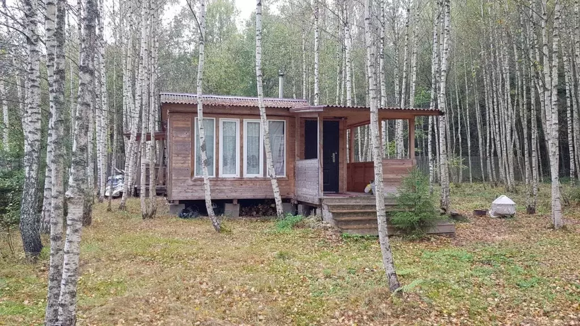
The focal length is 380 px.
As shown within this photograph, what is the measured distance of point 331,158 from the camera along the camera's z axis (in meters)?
10.9

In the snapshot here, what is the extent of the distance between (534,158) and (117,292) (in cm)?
1018

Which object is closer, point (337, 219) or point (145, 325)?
point (145, 325)

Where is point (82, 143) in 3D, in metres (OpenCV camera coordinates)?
(-1.63, -0.15, 3.00)

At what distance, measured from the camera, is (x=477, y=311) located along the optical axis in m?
4.22

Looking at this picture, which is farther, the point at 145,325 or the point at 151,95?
the point at 151,95

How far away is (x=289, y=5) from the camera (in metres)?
21.9

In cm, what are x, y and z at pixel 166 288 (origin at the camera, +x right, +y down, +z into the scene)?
(-152, 154, 468)

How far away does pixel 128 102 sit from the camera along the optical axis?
49.9 feet

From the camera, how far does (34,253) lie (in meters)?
5.80

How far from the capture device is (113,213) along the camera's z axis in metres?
11.5

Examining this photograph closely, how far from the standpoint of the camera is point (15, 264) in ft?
18.4

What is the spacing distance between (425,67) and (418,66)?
21.6 inches

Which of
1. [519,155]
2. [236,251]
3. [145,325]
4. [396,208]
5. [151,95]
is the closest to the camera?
[145,325]

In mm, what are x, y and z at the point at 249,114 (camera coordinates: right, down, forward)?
(-1120, -1340, 10562)

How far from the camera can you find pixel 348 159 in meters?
11.9

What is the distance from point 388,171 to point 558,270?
4029 mm

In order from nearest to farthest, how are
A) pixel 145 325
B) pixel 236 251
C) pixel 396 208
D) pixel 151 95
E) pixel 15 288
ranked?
1. pixel 145 325
2. pixel 15 288
3. pixel 236 251
4. pixel 396 208
5. pixel 151 95

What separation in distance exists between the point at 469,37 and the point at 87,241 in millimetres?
18163

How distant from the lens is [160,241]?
720 cm

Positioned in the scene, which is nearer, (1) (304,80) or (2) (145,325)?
(2) (145,325)

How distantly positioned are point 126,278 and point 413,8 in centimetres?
1765

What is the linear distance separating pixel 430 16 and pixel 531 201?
1227 centimetres
